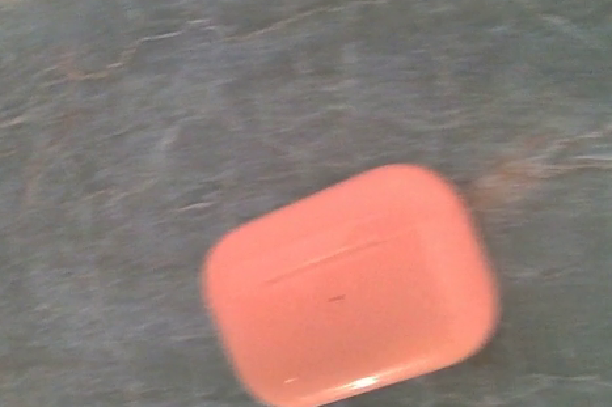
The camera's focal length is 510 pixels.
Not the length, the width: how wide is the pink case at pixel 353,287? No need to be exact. 60 mm.
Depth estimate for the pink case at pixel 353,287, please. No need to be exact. 105 mm.
